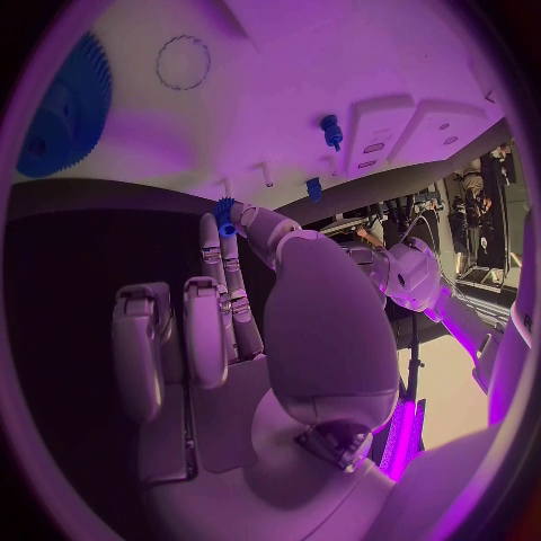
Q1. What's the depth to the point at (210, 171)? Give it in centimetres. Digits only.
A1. 12.1

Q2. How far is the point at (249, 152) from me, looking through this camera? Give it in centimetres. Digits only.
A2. 11.3

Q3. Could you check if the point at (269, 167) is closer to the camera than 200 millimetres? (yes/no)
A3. yes

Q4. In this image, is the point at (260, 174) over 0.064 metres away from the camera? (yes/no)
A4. yes

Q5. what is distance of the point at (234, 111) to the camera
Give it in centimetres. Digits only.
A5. 7.0

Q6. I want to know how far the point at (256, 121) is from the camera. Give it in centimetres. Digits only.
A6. 8.2

